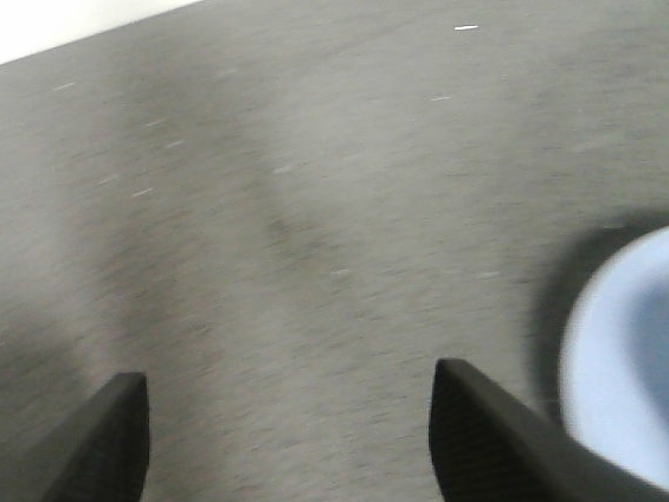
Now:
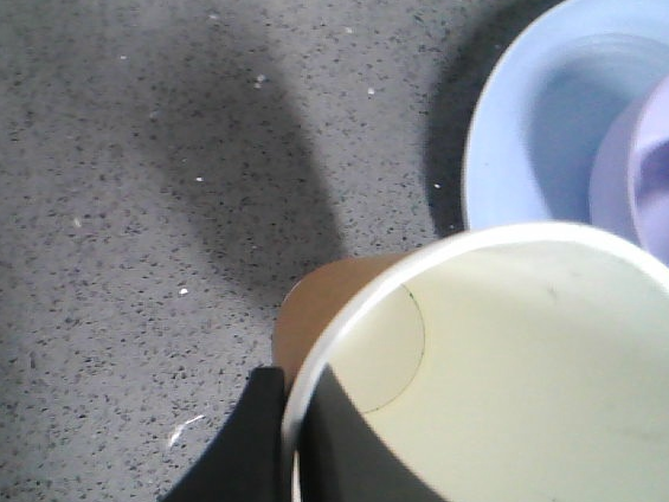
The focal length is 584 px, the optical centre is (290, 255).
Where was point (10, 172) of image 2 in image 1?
[193, 401]
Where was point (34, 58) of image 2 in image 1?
[213, 315]
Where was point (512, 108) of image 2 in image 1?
[599, 339]
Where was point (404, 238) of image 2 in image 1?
hidden
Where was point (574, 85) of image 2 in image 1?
[661, 313]
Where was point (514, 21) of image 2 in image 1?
[598, 257]
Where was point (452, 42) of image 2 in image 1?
[541, 278]
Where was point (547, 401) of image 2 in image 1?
out of view
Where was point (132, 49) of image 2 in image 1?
[280, 303]
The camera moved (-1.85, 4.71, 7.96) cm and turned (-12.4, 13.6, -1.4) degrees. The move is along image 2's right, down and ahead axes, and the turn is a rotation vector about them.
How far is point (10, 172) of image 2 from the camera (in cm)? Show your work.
Same point in image 1: (193, 401)
Lens distortion: small
Without the rotation = (193, 401) rotated by (12.4, -13.6, 1.4) degrees = (45, 272)
Shift in y = 272 − 172 = 100 px
Pixels from centre = 272 − 255 = 17 px
Depth = (focal length × move down − pixels from centre × move ahead) / shift = (584 × 4.71 − 17 × 7.96) / 100 = (2750.64 − 135.32) / 100 = 2615.32 / 100 = 26.2 cm
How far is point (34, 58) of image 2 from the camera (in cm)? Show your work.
Same point in image 1: (213, 315)
Lens distortion: small
Without the rotation = (213, 315) rotated by (12.4, -13.6, 1.4) degrees = (64, 183)
Shift in y = 183 − 58 = 125 px
Pixels from centre = 183 − 255 = -72 px
Depth = (focal length × move down − pixels from centre × move ahead) / shift = (584 × 4.71 − (-72) × 7.96) / 125 = (2750.64 − (-573.12)) / 125 = 3323.76 / 125 = 26.6 cm
